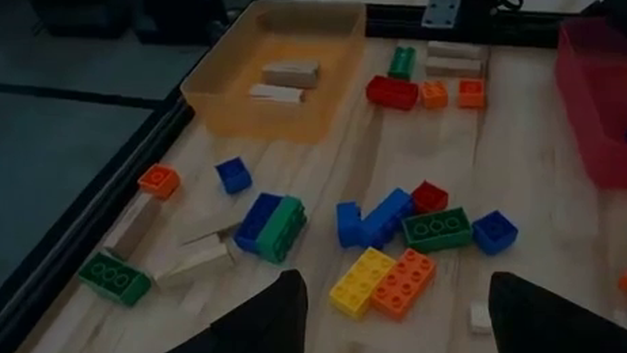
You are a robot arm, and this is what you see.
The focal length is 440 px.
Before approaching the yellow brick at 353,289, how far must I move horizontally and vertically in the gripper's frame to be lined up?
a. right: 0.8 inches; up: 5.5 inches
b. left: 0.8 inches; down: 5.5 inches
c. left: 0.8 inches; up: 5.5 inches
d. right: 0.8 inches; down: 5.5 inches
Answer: b.
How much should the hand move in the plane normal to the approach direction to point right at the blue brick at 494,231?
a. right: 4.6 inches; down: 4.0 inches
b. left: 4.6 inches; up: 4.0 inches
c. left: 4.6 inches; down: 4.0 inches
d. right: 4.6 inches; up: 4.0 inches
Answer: a.
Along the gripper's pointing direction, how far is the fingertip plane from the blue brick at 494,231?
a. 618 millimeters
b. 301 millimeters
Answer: b.
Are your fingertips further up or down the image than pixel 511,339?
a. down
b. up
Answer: b.
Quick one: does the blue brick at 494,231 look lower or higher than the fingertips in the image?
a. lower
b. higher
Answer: b.
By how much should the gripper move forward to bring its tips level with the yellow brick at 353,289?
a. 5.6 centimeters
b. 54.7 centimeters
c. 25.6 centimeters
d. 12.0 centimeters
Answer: c.
